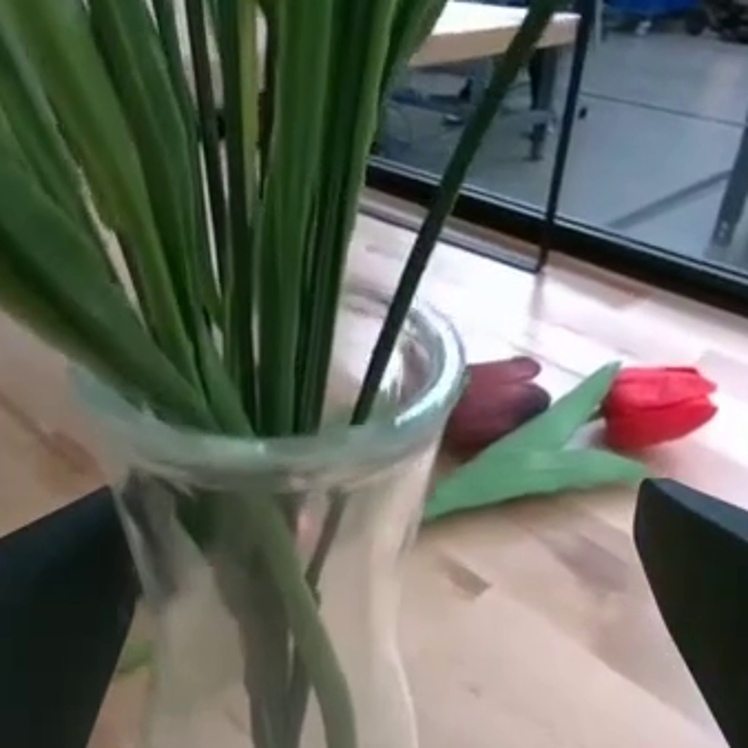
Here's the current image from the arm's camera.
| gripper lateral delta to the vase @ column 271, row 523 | Left: 19 mm |
